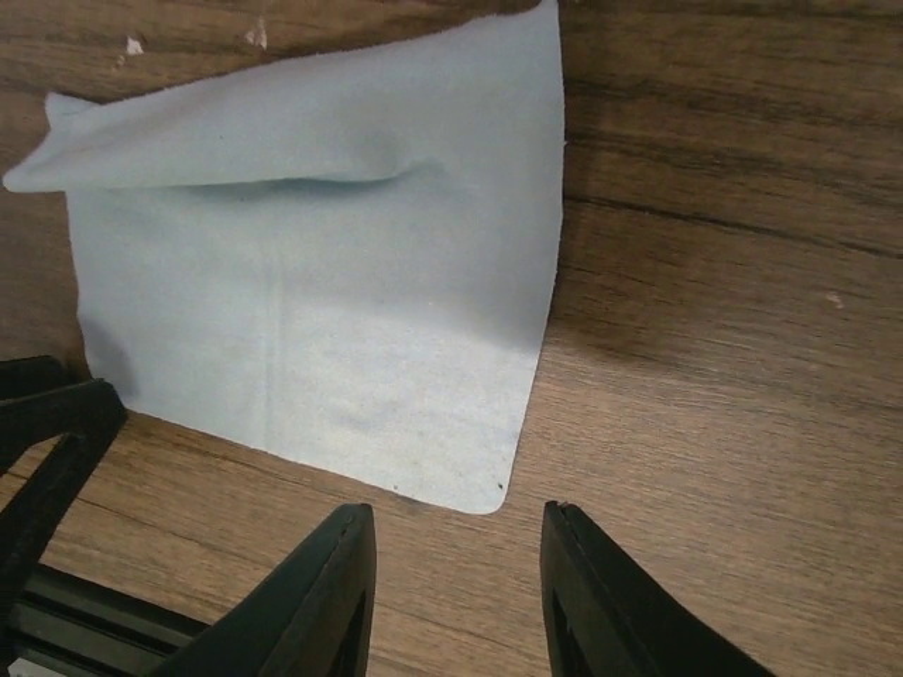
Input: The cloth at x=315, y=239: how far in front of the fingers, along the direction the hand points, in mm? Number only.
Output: 61
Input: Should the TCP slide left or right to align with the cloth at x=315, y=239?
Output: left
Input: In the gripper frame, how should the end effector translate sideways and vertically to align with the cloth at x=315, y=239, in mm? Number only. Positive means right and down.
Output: [-35, -36]
